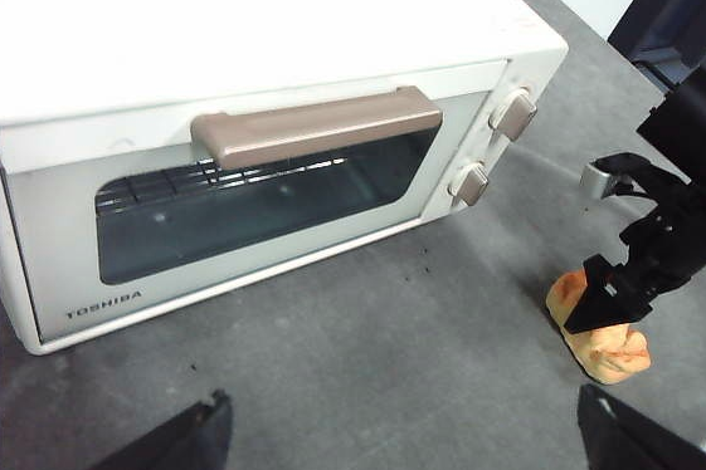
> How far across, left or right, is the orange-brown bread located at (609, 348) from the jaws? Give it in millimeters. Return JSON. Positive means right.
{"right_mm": 168}
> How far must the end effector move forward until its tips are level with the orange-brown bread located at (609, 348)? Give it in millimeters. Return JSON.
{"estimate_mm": 320}
